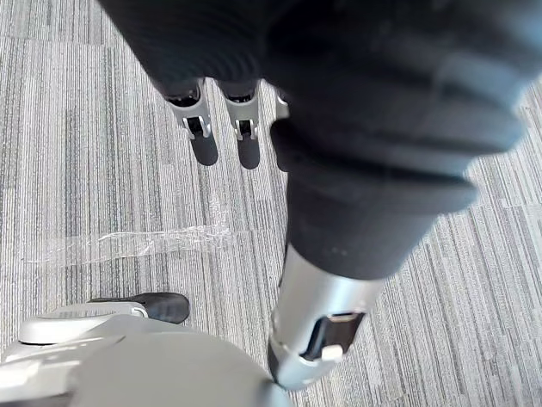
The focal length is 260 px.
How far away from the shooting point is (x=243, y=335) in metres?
0.570

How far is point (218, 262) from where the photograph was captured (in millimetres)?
587

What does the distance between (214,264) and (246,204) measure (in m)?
0.160

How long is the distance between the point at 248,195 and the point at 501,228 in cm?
103.9

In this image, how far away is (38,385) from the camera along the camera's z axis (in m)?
0.142

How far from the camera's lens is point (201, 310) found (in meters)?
0.554

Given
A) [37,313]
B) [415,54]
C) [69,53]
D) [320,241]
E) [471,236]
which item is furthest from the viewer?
[471,236]

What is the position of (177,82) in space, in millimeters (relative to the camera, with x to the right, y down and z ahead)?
(-27, -36, 79)

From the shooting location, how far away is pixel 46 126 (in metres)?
0.548

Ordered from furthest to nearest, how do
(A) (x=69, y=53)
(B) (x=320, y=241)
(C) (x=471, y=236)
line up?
(C) (x=471, y=236) > (A) (x=69, y=53) > (B) (x=320, y=241)

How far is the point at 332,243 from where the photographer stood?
2.44 inches

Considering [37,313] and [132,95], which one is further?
[132,95]

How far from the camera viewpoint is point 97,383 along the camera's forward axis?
14.0cm

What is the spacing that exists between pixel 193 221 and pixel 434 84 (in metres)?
0.586

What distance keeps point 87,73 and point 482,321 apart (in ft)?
4.364

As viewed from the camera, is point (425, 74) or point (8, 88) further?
point (8, 88)

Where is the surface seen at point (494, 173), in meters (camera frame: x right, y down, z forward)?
(0.927, -0.125, 1.057)

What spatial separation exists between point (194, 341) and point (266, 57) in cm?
20.0

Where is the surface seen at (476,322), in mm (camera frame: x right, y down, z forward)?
(680, 394, 829)

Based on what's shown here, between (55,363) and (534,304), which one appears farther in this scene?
(534,304)

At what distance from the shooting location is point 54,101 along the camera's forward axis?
563 mm

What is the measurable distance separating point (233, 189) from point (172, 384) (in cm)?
50.9

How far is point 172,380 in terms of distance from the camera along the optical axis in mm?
149
